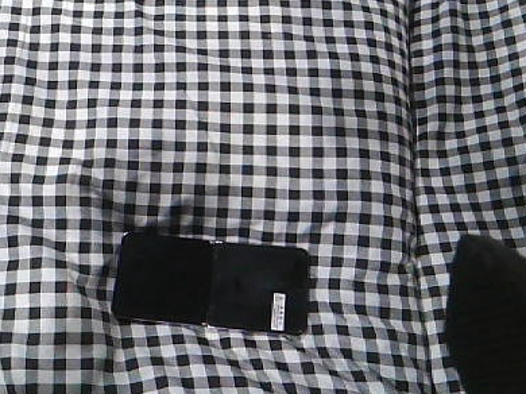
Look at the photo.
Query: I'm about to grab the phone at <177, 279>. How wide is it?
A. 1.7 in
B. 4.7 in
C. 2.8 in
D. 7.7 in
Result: C.
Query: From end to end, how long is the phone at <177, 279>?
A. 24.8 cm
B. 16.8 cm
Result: B.
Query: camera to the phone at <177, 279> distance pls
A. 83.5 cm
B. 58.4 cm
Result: B.
